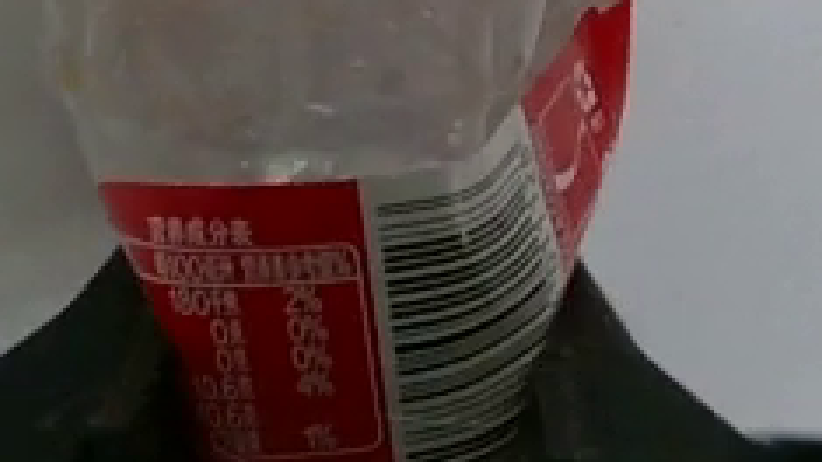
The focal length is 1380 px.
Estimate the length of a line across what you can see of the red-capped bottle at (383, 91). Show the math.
Actual span ≈ 4.5 cm
Opposite edges: (64, 91), (617, 91)
Span in the image = 617 − 64 = 553 px
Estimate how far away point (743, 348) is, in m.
0.214
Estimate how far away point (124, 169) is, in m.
0.104
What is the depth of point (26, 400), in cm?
9.5
